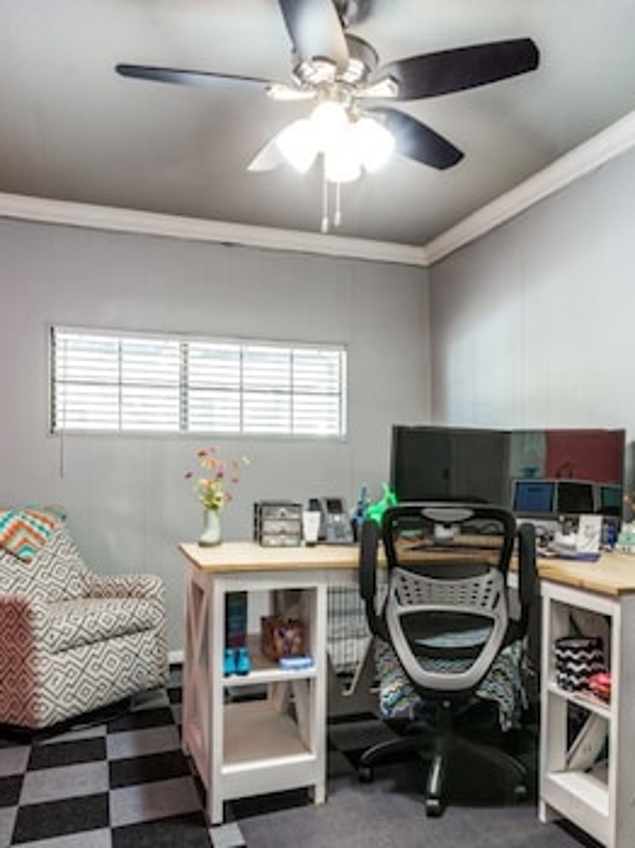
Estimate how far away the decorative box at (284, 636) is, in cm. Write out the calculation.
Edges: (278, 614), (278, 664)
Physical size ≈ 17.8 cm
Size in pixels = 664 − 614 = 50 px
Focal length ≈ 740 px
Distance = focal length × physical size ÷ size in pixels = 740 × 17.8 ÷ 50 = 263.4 cm
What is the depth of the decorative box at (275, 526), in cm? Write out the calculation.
Edges: (253, 523), (302, 523)
Physical size ≈ 19.6 cm
Size in pixels = 302 − 253 = 49 px
Distance = focal length × physical size ÷ size in pixels = 740 × 19.6 ÷ 49 = 296.0 cm
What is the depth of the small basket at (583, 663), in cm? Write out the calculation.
Edges: (578, 635), (578, 691)
Physical size ≈ 18.5 cm
Size in pixels = 691 − 635 = 56 px
Distance = focal length × physical size ÷ size in pixels = 740 × 18.5 ÷ 56 = 244.5 cm
